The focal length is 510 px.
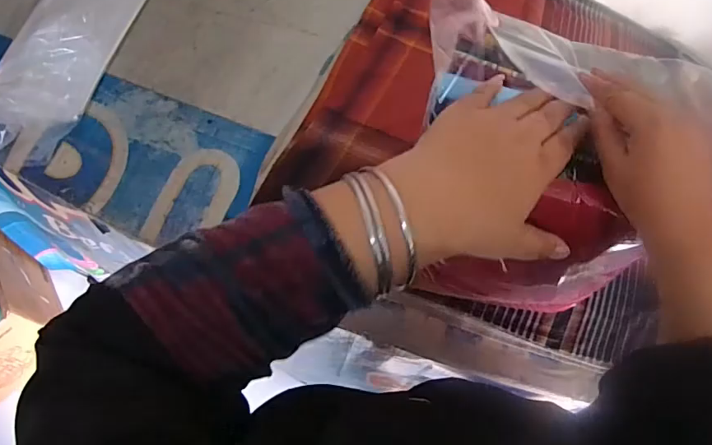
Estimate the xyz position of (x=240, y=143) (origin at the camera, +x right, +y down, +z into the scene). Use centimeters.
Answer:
(-14.5, -9.6, 61.2)

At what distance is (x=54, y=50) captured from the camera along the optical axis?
0.595 m

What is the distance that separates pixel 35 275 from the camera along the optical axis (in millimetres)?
1144

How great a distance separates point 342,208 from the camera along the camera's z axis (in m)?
0.262

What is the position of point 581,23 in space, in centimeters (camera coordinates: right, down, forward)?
(37.0, -34.6, 75.6)

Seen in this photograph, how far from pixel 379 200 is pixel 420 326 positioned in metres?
0.317

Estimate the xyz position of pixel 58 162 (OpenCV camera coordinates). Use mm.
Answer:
(-394, -76, 576)

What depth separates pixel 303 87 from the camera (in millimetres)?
646

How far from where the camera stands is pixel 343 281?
26.1cm

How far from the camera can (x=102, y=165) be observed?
585mm

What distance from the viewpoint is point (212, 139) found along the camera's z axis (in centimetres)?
61.3

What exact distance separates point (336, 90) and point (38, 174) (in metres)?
0.425

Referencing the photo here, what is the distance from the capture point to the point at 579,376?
523mm

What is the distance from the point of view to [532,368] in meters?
0.528
